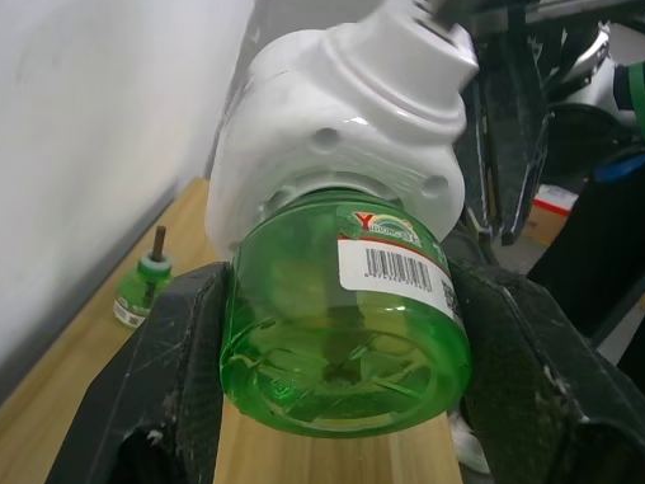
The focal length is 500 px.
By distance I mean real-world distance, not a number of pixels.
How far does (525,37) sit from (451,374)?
0.103 meters

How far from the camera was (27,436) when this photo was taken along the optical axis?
25.5 cm

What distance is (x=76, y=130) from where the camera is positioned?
0.278 m

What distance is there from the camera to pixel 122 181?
37.6 centimetres

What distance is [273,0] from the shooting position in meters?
0.577

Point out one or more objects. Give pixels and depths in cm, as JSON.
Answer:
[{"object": "green translucent plastic bottle", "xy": [340, 332], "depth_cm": 7.5}, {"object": "white rounded plastic heater", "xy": [334, 147], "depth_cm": 9.4}]

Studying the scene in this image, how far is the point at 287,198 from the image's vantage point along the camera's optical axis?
0.104 meters

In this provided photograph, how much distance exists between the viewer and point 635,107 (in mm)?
275

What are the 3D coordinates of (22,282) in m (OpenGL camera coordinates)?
(-0.175, -0.024, -0.280)

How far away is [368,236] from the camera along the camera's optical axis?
0.084 metres

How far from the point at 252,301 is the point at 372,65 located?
0.155 ft

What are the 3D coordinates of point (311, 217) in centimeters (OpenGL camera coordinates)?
(-0.2, 0.4, -8.8)

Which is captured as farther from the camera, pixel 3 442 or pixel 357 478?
pixel 357 478

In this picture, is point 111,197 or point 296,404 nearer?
point 296,404

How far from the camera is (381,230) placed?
8.5 cm

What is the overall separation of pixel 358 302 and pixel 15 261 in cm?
25.9

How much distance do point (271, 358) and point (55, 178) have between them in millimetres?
248

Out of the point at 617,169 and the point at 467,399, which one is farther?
the point at 617,169
